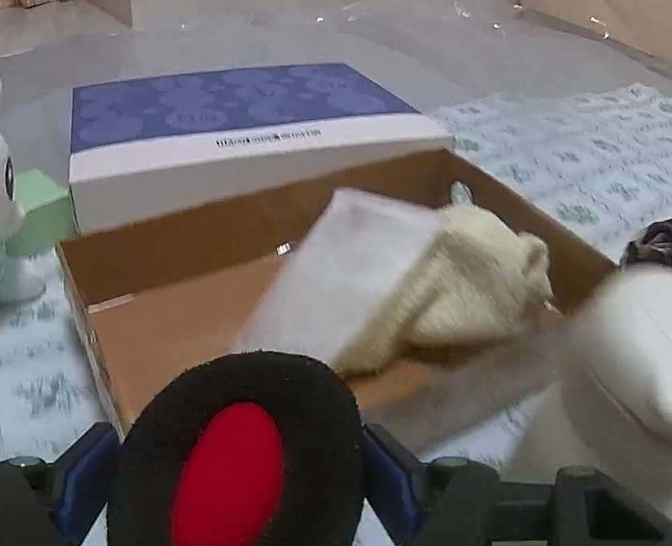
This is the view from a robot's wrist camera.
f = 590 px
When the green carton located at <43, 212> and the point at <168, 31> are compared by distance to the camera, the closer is the green carton located at <43, 212>.
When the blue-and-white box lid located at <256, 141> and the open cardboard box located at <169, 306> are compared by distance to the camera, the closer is the open cardboard box.
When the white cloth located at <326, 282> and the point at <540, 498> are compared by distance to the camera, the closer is the point at <540, 498>.
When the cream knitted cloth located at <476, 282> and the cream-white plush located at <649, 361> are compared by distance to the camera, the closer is the cream-white plush.
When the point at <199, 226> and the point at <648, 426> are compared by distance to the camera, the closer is the point at <648, 426>.
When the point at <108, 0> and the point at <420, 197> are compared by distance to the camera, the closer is the point at <420, 197>.
